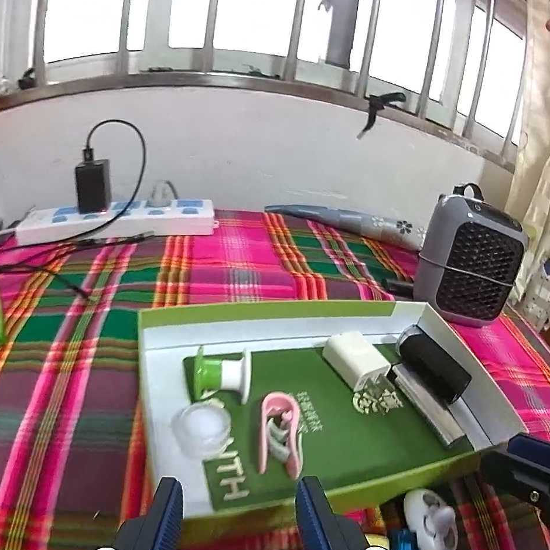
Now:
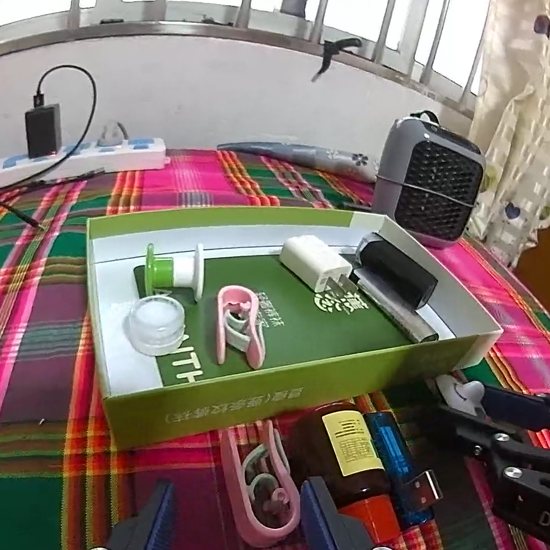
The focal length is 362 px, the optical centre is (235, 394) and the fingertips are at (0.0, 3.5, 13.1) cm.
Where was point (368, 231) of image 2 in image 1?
[409, 323]
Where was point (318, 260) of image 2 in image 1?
[358, 363]
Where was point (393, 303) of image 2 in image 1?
[427, 402]
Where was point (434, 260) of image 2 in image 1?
[470, 354]
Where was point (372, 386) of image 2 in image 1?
[399, 493]
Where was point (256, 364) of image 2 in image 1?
[294, 476]
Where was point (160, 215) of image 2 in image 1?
[210, 306]
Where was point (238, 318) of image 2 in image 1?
[280, 427]
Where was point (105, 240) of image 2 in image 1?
[156, 329]
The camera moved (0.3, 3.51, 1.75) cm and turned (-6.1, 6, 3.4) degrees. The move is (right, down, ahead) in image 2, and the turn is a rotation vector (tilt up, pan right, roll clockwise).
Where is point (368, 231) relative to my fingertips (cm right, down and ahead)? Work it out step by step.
Same point in image 1: (409, 323)
Lens distortion: too large to triangulate
Depth ~ 27.2 cm
Right of the camera ~ 11.3 cm
Down from the camera ~ -13.9 cm
Offset = (right, down, depth) - fingertips = (11.3, -13.9, 27.2) - (0.0, 3.5, 13.1) = (11.3, -17.4, 14.1) cm
Between the fingers? no
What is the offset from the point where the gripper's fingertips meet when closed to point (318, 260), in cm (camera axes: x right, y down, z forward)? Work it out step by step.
Same point in image 1: (358, 363)
Lens distortion: too large to triangulate
Depth ~ 21.8 cm
Right of the camera ~ 5.3 cm
Down from the camera ~ -8.6 cm
Offset = (right, down, depth) - fingertips = (5.3, -8.6, 21.8) - (0.0, 3.5, 13.1) = (5.3, -12.1, 8.7) cm
Between the fingers? no
